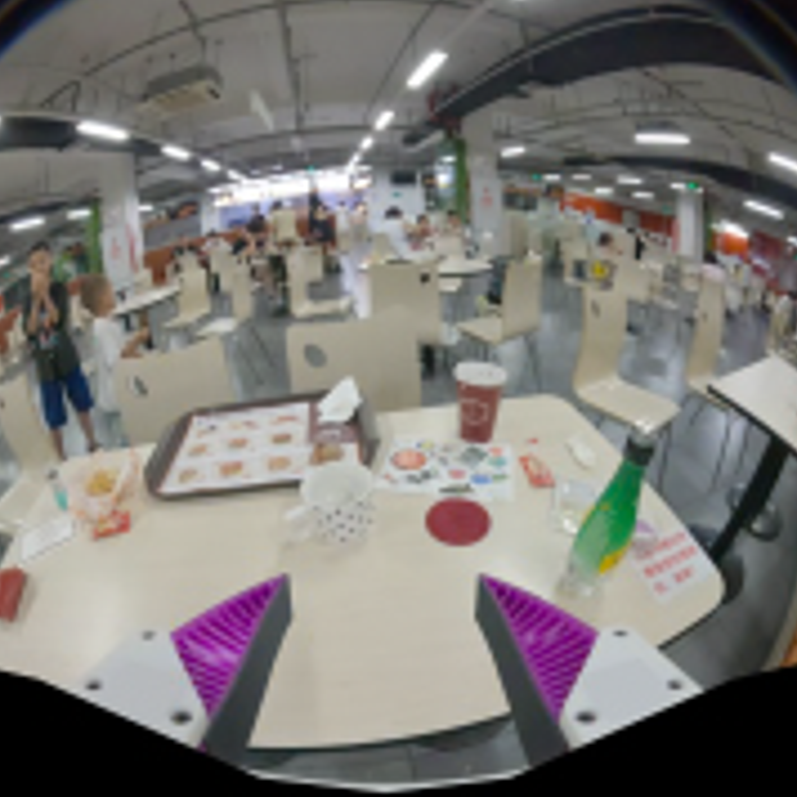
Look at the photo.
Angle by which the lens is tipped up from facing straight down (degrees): 62°
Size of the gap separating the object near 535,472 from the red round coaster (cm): 10.9 cm
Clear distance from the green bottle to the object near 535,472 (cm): 18.9 cm
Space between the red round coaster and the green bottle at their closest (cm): 12.7 cm
